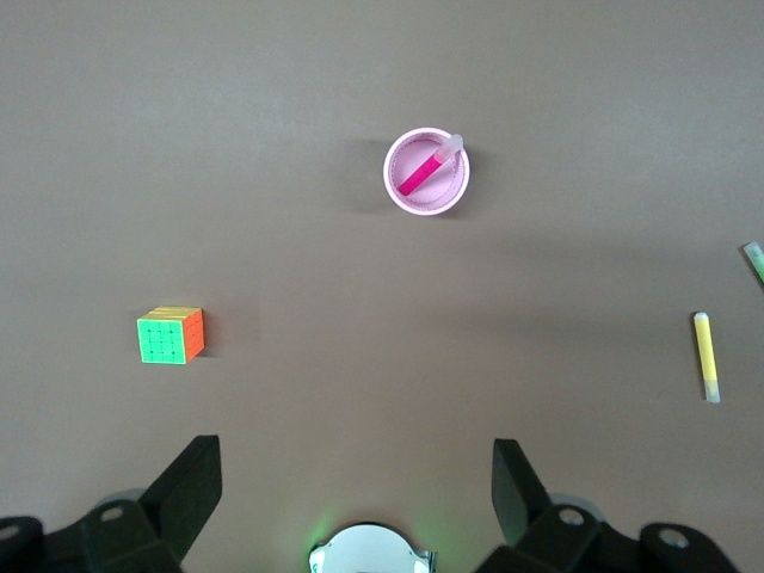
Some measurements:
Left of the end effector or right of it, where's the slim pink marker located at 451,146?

For the slim pink marker located at 451,146, it's right.

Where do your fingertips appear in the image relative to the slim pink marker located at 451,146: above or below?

The fingertips appear below the slim pink marker located at 451,146 in the image.

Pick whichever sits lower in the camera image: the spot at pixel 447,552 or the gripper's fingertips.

The spot at pixel 447,552 is lower in the camera image.

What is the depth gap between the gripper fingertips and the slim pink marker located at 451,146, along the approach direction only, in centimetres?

32.3 cm in the pointing direction.

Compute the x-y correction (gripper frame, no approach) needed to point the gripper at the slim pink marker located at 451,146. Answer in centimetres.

The alignment correction needed for the slim pink marker located at 451,146 in the tool frame is 7.7 cm right and 18.2 cm up.

